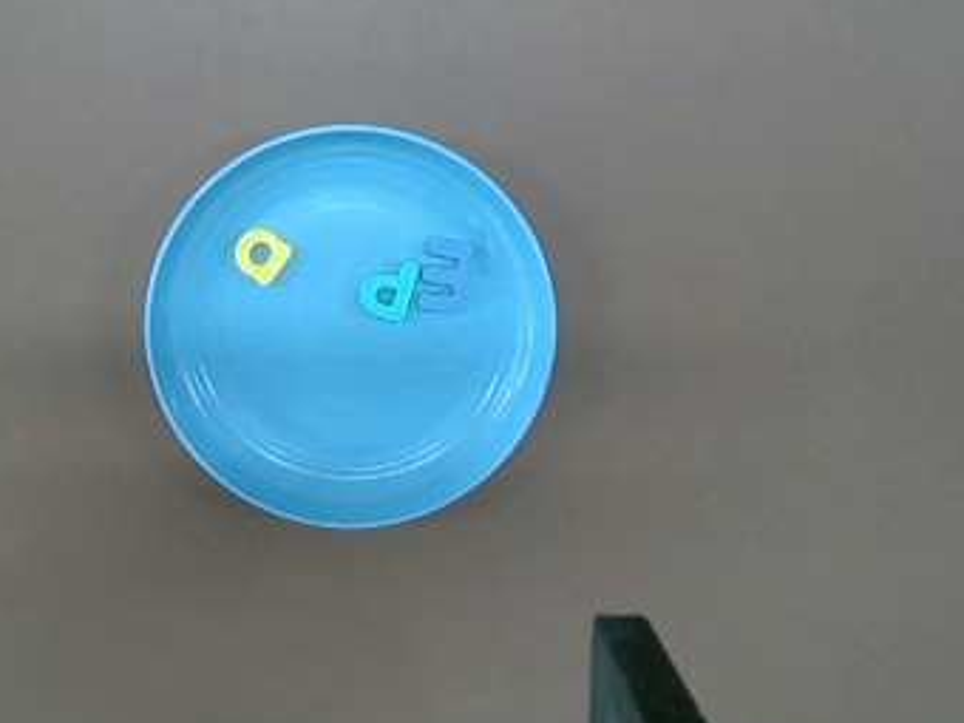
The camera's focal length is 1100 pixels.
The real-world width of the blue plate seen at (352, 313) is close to 8 in.
